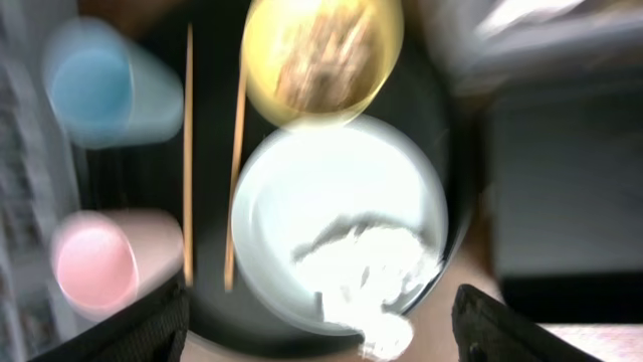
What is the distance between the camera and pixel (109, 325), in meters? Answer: 0.066 meters
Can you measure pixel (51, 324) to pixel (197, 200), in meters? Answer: 0.161 meters
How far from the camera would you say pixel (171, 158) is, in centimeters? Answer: 33.2 centimeters
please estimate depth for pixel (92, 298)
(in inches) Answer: 9.9 inches
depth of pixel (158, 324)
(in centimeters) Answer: 7.8 centimeters
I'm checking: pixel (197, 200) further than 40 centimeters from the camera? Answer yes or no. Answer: no
